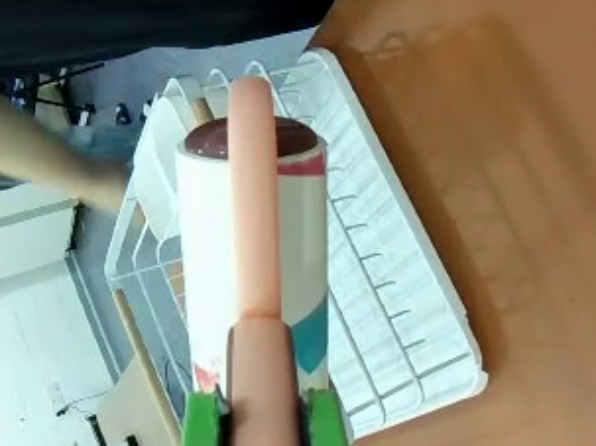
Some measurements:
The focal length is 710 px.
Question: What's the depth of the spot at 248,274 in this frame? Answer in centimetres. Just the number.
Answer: 17.5

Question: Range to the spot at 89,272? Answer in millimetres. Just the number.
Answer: 5726

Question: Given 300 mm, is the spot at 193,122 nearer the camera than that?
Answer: No

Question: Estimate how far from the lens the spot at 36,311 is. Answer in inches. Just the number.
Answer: 216.7

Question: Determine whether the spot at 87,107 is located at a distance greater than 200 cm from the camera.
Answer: Yes

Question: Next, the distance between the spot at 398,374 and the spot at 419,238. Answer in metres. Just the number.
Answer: 0.125

